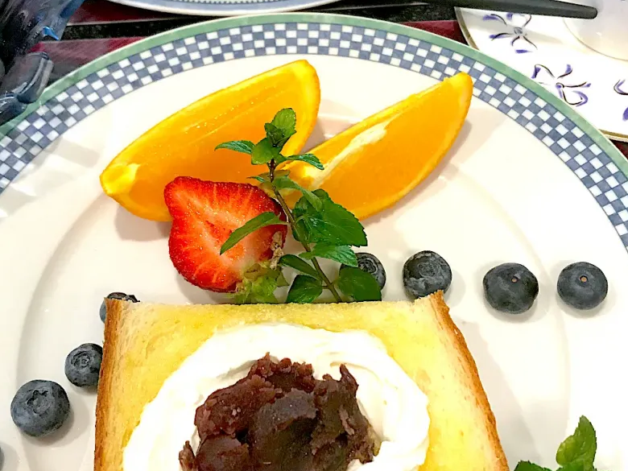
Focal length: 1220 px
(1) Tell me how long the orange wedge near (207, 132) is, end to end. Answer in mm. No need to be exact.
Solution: 84 mm
